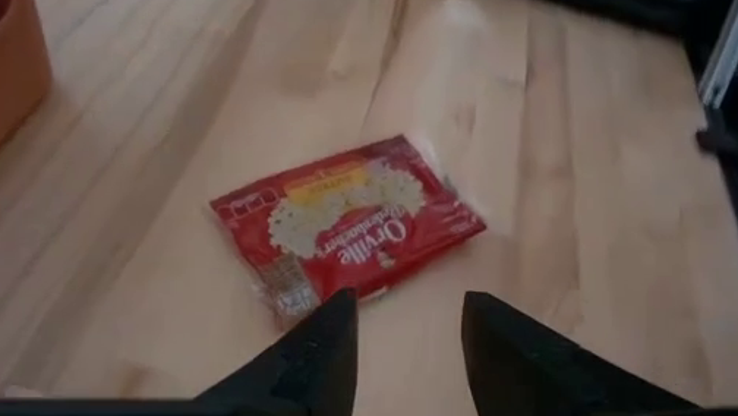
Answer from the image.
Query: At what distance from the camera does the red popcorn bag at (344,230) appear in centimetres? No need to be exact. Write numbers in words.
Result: thirty-two centimetres
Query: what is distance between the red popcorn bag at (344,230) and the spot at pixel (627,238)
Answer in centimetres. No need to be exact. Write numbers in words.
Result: twenty-three centimetres
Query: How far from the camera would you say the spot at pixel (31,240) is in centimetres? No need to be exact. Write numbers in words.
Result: twenty-nine centimetres
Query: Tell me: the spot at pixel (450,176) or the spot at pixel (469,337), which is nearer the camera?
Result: the spot at pixel (469,337)
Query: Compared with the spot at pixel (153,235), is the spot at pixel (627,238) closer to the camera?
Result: no
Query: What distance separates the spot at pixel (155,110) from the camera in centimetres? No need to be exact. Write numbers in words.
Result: thirty-seven centimetres
